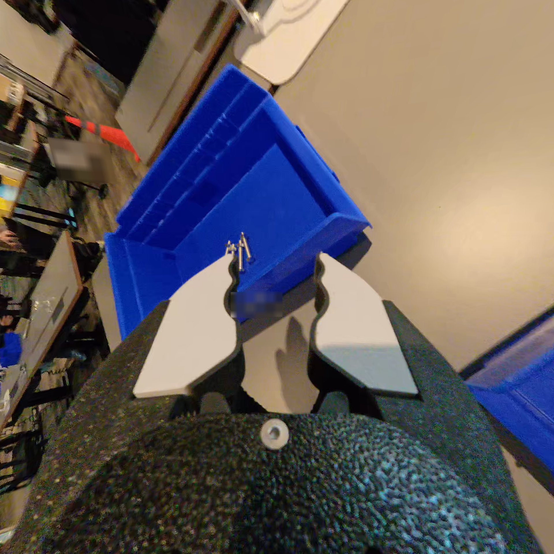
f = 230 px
<question>Let me know the depth of the blue plastic bin at (269, 192).</question>
<answer>It's roughly 12.5 inches from the lens.</answer>
<question>Report the depth value at the surface at (173, 80).</question>
<answer>That's 54.9 inches.</answer>
<question>camera-to-surface at (148, 286) minus camera-to-surface at (327, 340)?</question>
<answer>That's about 10.3 inches.</answer>
<question>what's the real distance the surface at (327, 340) to the blue plastic bin at (269, 192)</question>
<answer>~11.0 inches</answer>
